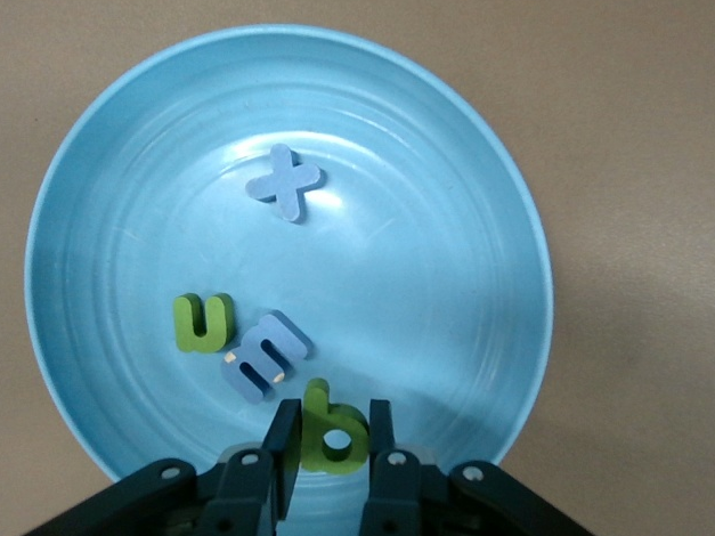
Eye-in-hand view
Q: How far from the camera would you say the spot at (697, 297) is? Answer in a sentence.
A: The camera is 16.9 cm from the spot at (697, 297).
Q: I'd like the distance from the camera to the blue plate at pixel (530, 224). Tell me briefly.
A: Approximately 14.7 cm.
Q: Estimate the distance from the camera to the spot at (189, 76). Tell me briefly.
A: About 16.4 cm from the camera.
Q: At what distance from the camera does the spot at (87, 277) appear? Tell me briefly.
A: 18.5 cm, roughly.
Q: camera to the spot at (206, 338) distance pls
Tell me briefly.
A: 18.2 cm.
Q: 8 cm: is the spot at (480, 29) farther than that from the camera?
A: yes
Q: Is it more than 29 cm from the camera to the spot at (94, 81)?
A: no
